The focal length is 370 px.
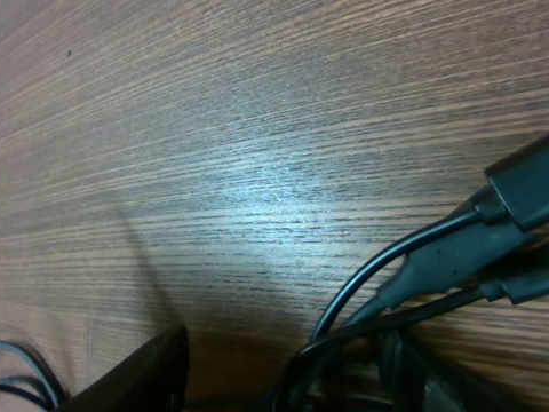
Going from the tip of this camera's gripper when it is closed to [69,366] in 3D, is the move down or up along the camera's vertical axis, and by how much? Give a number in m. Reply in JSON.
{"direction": "down", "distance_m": 0.045}

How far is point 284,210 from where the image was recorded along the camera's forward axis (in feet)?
0.407

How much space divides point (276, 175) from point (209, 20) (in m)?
0.075

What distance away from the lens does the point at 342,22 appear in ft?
0.386

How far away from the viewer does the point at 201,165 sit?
14.7cm

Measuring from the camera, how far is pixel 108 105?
18.8 centimetres

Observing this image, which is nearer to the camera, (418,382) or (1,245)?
(418,382)

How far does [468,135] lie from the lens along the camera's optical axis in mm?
94

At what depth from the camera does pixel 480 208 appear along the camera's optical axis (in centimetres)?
7.8

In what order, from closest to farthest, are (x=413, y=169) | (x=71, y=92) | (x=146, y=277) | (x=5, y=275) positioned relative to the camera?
(x=413, y=169) < (x=146, y=277) < (x=71, y=92) < (x=5, y=275)

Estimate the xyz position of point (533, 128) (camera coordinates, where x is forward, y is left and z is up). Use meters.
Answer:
(0.086, -0.063, 0.019)

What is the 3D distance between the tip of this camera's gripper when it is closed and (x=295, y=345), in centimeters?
2.4

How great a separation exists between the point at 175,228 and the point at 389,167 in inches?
3.52

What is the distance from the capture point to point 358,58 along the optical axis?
11.3 cm

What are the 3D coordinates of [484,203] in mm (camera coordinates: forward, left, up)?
(78, -46, 1)

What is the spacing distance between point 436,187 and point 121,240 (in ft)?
0.448

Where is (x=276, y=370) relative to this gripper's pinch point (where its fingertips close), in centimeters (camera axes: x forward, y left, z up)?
(2.5, 0.3, -1.9)

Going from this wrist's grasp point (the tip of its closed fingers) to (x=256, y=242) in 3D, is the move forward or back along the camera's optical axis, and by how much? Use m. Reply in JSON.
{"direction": "forward", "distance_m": 0.034}

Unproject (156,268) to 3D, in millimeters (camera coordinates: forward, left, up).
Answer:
(157, 49, -26)

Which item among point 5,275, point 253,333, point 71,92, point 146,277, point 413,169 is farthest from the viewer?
point 5,275

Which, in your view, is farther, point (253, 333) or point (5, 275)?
point (5, 275)

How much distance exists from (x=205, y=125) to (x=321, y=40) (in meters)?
0.056

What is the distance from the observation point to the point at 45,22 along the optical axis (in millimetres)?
234

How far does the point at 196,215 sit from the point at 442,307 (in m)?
0.094

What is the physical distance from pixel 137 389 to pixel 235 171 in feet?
0.281

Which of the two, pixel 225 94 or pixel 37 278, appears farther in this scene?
pixel 37 278

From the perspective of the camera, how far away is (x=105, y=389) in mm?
62
